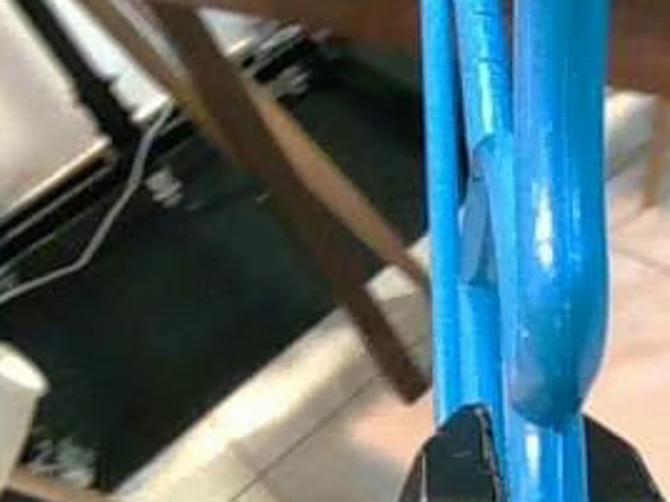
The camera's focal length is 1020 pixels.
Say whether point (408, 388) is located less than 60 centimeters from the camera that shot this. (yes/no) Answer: no
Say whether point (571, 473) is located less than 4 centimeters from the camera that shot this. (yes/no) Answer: no
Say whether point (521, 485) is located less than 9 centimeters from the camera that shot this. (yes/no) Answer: yes
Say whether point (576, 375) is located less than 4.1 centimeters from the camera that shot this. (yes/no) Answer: no
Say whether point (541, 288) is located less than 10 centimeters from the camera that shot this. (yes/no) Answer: yes
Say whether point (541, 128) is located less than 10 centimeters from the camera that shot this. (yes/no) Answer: yes
